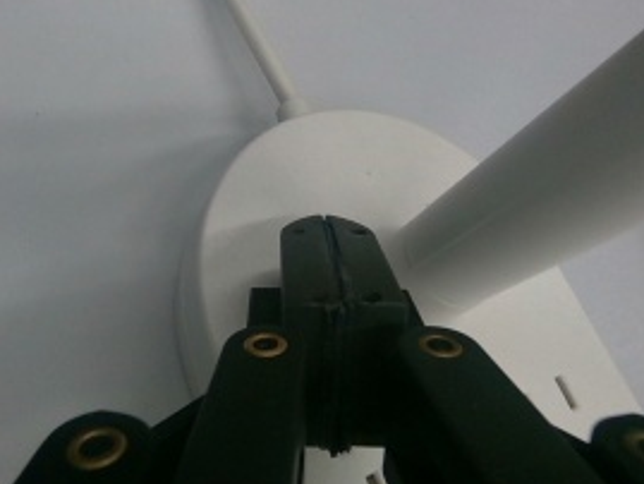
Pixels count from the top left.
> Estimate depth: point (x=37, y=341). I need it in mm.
approximately 114 mm
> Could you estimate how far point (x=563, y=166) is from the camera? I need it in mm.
approximately 76 mm
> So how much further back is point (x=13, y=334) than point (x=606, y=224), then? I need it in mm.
approximately 33 mm
